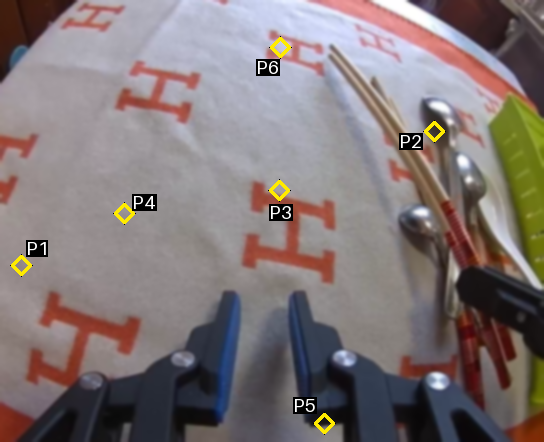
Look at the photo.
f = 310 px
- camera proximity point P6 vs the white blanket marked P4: white blanket marked P4
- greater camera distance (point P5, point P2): point P2
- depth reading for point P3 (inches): 6.3
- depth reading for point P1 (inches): 4.3
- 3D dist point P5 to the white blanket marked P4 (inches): 4.8
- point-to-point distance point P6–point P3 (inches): 5.1
